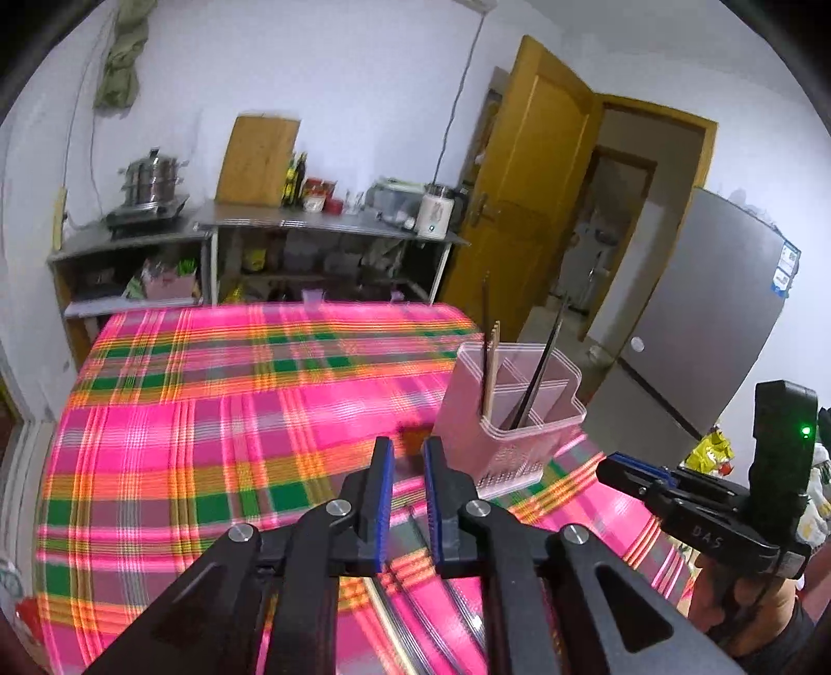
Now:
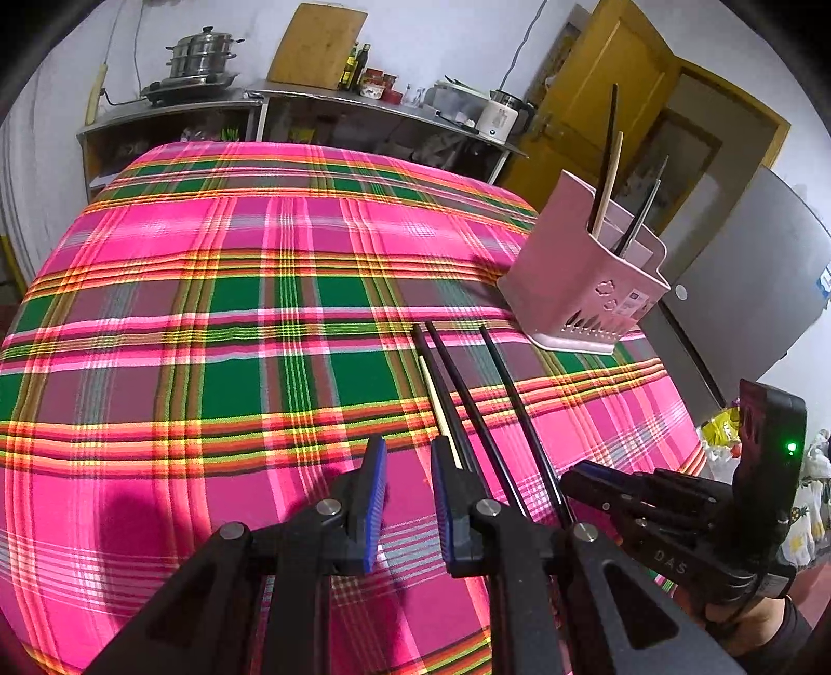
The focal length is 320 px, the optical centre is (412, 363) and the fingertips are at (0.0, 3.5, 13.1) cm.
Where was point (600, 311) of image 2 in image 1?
[508, 465]
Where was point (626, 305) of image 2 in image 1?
[536, 451]
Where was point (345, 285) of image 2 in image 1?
[291, 491]
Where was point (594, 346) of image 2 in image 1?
[518, 483]
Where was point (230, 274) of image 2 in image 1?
[204, 491]
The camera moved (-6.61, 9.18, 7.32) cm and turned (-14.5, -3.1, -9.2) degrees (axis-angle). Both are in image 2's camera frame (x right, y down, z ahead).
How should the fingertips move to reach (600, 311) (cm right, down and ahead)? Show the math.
Same point in image 1: (508, 465)
Lens distortion: too large to triangulate
Depth: about 25.6 cm
Right of the camera: about 17.3 cm
Down from the camera: about -4.8 cm
From the fingertips = (right, down, depth) - fingertips = (17.3, -4.8, 25.6) - (0.0, 3.5, 13.1) = (17.3, -8.3, 12.5) cm
Between the fingers? no
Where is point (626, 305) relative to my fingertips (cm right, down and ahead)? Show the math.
Same point in image 1: (536, 451)
Lens distortion: too large to triangulate
Depth: about 25.7 cm
Right of the camera: about 20.8 cm
Down from the camera: about -5.6 cm
From the fingertips = (right, down, depth) - fingertips = (20.8, -5.6, 25.7) - (0.0, 3.5, 13.1) = (20.8, -9.1, 12.6) cm
Between the fingers? no
